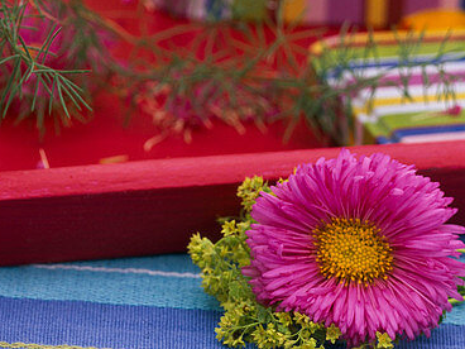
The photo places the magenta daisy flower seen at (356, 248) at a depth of 22.0 inches.
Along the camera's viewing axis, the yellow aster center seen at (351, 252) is 22.0 inches out.
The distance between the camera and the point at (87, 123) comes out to 26.1 inches.
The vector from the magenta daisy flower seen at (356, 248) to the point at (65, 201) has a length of 2.5 inches.
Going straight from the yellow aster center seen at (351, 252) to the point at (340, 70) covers 4.0 inches.
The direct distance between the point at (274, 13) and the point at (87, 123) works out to 3.5 inches.
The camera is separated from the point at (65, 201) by 22.9 inches.
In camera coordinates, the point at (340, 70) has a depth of 25.8 inches.
